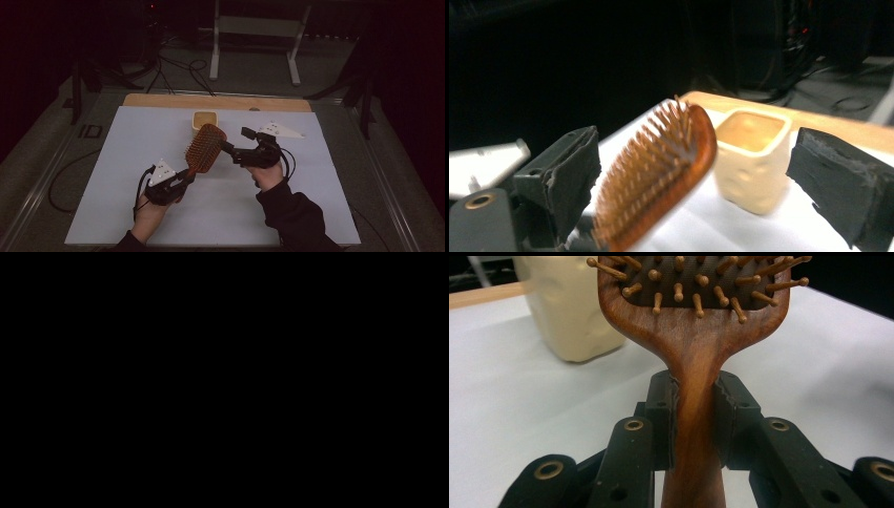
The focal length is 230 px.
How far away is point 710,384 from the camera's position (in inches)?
3.44

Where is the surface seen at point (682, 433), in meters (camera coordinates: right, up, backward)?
(0.004, -0.020, -0.087)

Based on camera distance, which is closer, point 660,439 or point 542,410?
point 660,439

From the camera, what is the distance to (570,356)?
234 mm

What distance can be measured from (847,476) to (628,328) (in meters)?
0.082

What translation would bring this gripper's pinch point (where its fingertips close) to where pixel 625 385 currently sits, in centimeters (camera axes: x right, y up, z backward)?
(-5.7, -0.2, -12.2)

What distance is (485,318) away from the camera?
0.291 meters

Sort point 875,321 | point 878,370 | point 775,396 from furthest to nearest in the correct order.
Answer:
1. point 875,321
2. point 878,370
3. point 775,396

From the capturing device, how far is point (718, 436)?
0.083 m

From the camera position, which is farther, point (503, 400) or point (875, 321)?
point (875, 321)

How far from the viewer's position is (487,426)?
0.188m

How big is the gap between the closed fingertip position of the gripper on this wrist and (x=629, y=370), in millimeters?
150

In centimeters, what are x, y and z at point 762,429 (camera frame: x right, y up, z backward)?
(2.7, -1.4, -6.7)

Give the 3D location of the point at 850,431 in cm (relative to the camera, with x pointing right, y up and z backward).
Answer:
(17.4, -4.7, -22.0)

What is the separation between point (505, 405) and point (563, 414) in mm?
54

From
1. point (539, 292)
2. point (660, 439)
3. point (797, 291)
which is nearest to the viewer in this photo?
point (660, 439)

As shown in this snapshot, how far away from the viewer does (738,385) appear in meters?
0.087

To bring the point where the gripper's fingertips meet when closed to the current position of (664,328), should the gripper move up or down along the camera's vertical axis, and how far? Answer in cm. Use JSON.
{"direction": "up", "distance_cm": 2.2}

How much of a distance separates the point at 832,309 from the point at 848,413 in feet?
0.827

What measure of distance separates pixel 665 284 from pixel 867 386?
0.984 ft

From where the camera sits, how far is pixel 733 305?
83 millimetres

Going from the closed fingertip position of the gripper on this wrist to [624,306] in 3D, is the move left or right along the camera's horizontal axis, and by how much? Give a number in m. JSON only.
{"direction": "left", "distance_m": 0.027}

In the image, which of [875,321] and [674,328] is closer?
[674,328]

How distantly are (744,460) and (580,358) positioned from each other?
20.9 cm

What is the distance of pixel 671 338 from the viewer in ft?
0.282

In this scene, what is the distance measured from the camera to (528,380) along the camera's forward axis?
226 millimetres

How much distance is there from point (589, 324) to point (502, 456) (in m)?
0.131
